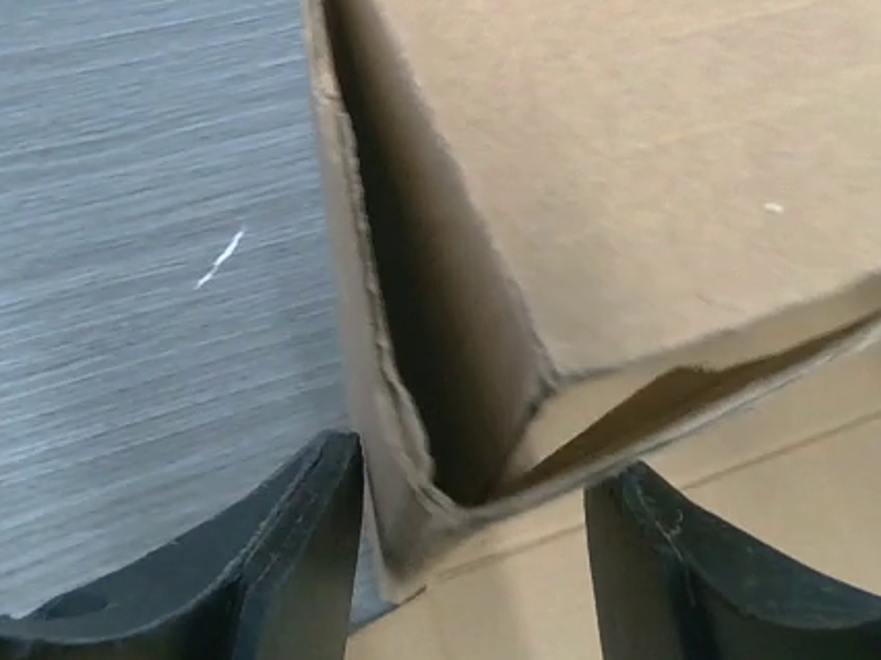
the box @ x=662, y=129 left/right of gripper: right
